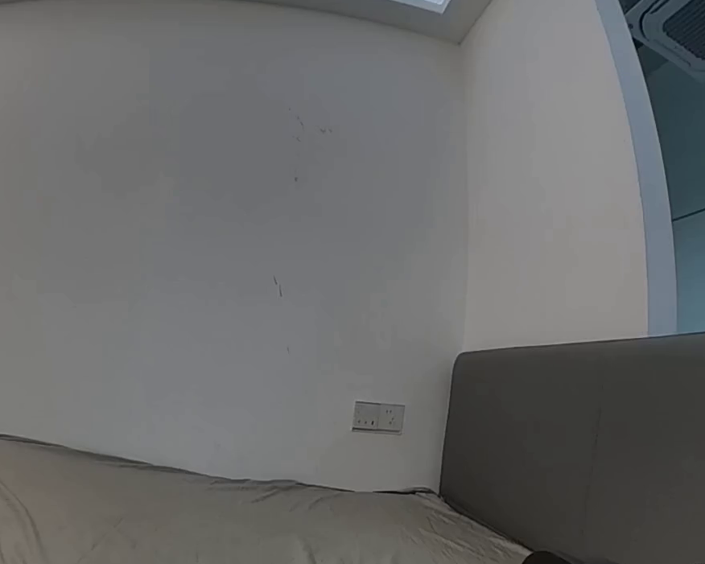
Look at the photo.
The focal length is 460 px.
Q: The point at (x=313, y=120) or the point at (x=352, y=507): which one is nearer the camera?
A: That's the point at (x=352, y=507).
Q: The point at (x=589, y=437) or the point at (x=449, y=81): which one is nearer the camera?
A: That's the point at (x=589, y=437).
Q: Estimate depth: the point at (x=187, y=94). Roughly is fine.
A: About 1.5 meters from the camera.
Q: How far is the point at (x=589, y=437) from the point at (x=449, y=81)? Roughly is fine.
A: That's roughly 1.5 meters.
